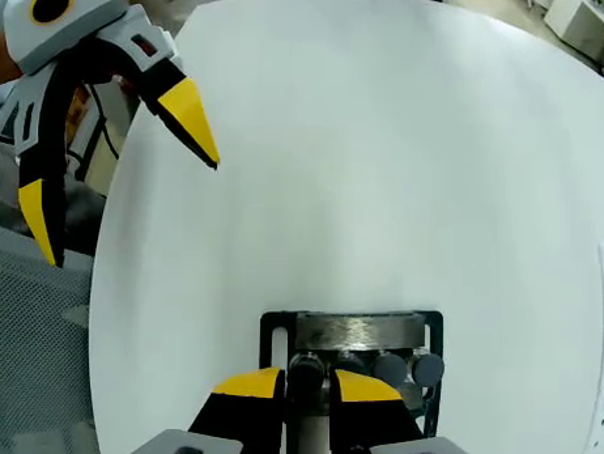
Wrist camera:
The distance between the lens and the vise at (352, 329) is one hundred fifty-four millimetres.
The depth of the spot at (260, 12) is three hundred thirty-three millimetres.
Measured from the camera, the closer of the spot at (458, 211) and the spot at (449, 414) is the spot at (449, 414).
